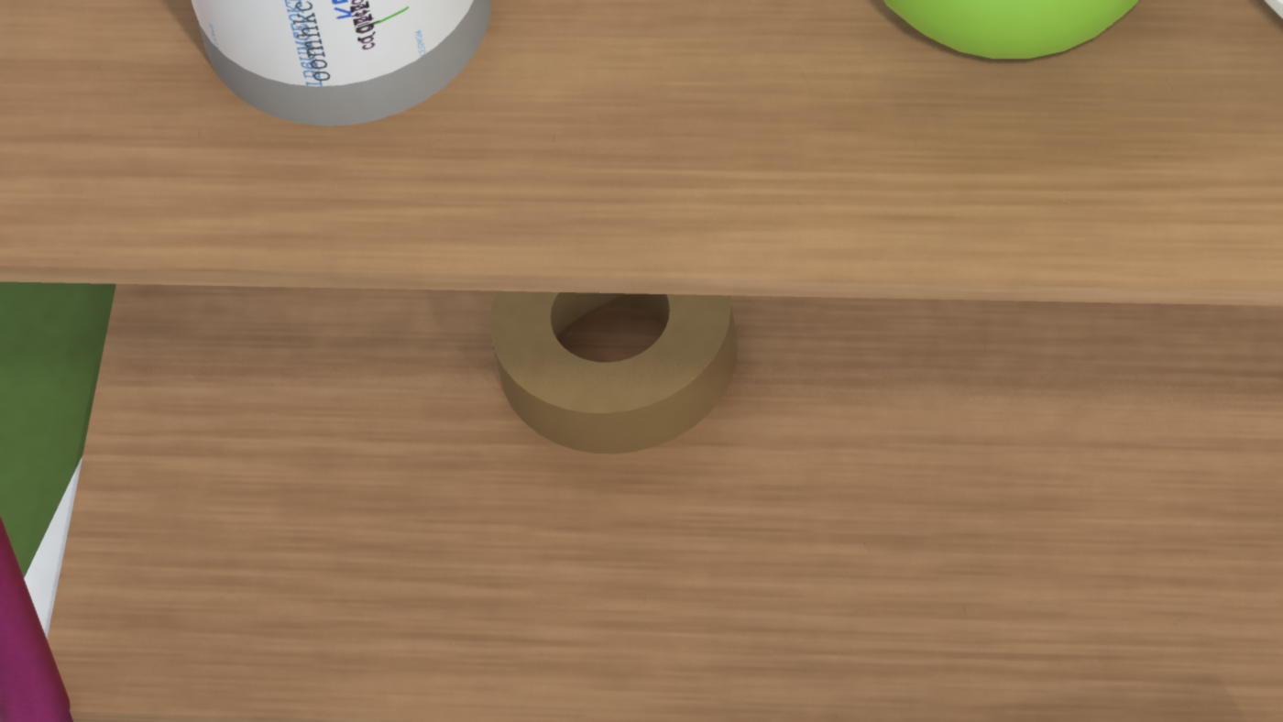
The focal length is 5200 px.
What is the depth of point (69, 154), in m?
1.21
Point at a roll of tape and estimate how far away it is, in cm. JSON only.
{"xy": [617, 390], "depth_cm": 136.9}
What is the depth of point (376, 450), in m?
1.39
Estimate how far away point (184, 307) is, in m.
1.43
